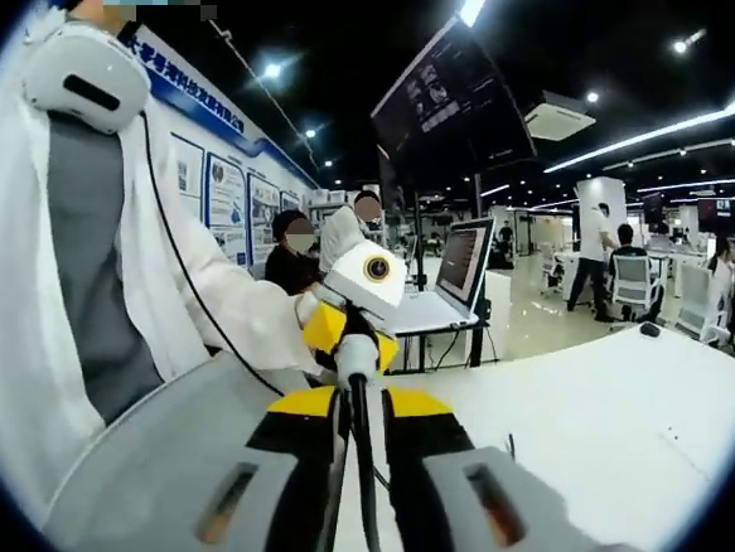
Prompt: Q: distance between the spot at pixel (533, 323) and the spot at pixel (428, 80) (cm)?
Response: 308.9

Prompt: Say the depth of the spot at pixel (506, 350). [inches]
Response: 86.6

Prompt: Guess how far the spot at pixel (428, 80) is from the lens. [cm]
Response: 52.5

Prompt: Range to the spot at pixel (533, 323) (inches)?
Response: 107.6

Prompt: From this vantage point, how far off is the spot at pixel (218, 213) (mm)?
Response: 1943

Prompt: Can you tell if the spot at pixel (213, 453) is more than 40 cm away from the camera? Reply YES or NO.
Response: NO.

